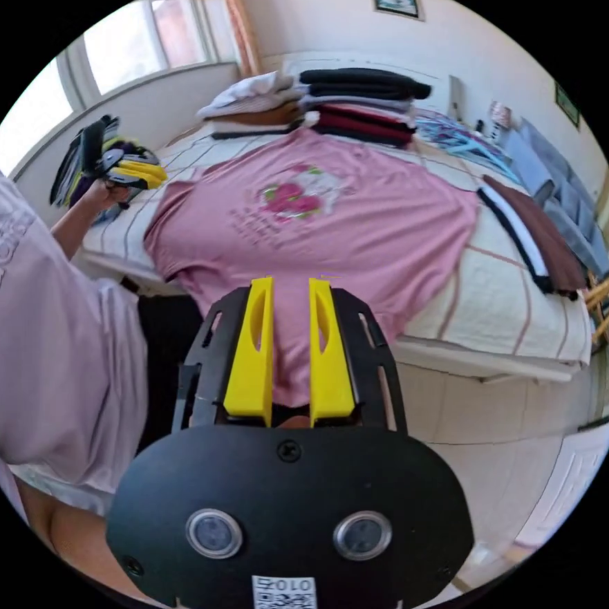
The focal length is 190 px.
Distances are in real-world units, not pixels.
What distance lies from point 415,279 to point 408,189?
0.24m

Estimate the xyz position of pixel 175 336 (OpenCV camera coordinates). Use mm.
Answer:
(-224, 56, 291)

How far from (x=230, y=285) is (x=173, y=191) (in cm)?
32.9

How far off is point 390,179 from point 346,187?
0.427 feet

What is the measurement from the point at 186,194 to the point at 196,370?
0.51 m

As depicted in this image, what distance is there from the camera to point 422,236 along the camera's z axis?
0.30 metres

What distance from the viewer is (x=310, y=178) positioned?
14.70 inches

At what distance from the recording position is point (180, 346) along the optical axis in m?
0.29

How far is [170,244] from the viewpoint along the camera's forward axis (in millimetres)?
347

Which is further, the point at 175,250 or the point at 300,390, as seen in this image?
the point at 175,250

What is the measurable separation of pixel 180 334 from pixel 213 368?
0.29 meters

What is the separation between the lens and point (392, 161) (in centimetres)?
42.7

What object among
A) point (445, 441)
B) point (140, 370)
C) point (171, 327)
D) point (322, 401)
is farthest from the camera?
point (445, 441)

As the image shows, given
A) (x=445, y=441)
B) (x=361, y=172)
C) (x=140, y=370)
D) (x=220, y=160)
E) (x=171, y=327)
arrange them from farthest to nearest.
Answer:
(x=445, y=441) > (x=220, y=160) > (x=361, y=172) > (x=171, y=327) > (x=140, y=370)

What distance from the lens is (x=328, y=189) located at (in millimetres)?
353

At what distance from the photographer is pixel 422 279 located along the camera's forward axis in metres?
0.28

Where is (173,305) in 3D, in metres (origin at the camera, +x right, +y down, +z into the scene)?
(-0.254, 0.000, 0.326)

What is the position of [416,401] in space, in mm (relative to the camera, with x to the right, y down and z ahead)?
(510, 432, 730)

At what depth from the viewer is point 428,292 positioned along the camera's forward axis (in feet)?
0.89

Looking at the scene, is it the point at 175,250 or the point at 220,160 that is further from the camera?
the point at 220,160

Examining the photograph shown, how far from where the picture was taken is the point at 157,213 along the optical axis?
0.36m

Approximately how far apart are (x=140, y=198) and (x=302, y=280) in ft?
2.23

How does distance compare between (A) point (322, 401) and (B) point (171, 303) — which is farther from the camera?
(B) point (171, 303)
